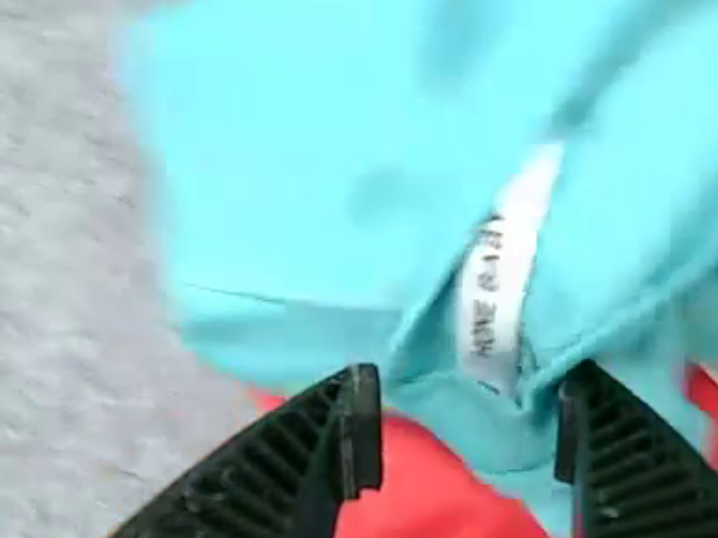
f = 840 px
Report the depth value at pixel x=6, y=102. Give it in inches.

The camera is 10.0 inches from pixel x=6, y=102.

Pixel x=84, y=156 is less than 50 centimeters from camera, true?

Yes

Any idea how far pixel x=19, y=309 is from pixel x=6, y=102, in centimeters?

Estimated: 6.2 centimeters.

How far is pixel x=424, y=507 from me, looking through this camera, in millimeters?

Roughly 199 millimeters.

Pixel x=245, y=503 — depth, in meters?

Roughly 0.099 meters from the viewpoint.

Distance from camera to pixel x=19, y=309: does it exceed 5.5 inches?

Yes

